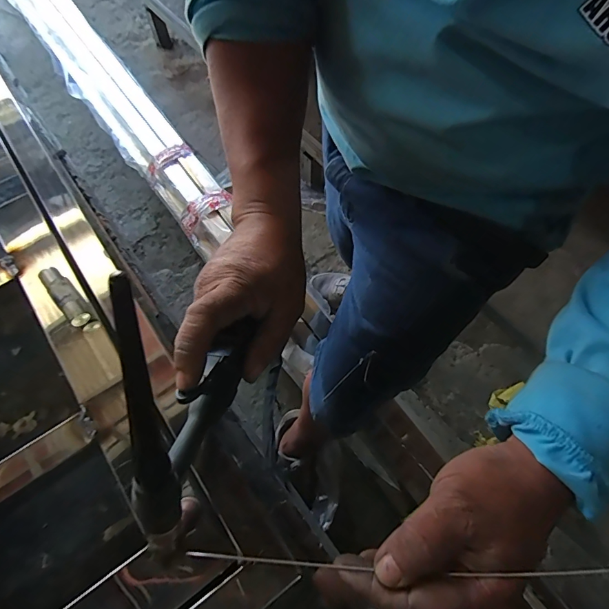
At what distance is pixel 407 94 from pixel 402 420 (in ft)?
2.755

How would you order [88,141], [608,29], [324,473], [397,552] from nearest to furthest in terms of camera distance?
1. [608,29]
2. [397,552]
3. [324,473]
4. [88,141]

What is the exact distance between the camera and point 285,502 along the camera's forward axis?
0.316 meters

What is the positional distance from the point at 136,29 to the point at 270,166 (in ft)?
5.905

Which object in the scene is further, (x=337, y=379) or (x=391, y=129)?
(x=337, y=379)

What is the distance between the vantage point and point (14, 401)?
0.328 meters

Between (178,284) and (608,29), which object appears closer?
(608,29)

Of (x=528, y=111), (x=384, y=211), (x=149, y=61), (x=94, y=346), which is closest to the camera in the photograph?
(x=528, y=111)

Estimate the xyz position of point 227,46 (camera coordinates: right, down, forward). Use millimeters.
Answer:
(-57, -192, 297)

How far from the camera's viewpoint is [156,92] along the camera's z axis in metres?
1.474

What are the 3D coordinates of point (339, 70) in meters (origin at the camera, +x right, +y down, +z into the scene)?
(0.028, -0.187, 0.320)

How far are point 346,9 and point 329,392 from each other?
1.416 ft

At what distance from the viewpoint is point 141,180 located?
132.6 cm

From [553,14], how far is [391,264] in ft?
0.914

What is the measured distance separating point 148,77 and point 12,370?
153.8 centimetres

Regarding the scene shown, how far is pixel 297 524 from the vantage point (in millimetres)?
310

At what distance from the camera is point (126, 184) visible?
1.323 metres

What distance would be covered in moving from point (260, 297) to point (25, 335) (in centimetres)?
22.9

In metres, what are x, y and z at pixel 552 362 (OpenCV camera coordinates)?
(0.170, 0.039, 0.274)

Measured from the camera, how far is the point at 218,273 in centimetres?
27.3

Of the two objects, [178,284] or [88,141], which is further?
[88,141]

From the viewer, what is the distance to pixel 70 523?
29.0 centimetres

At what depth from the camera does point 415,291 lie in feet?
1.442
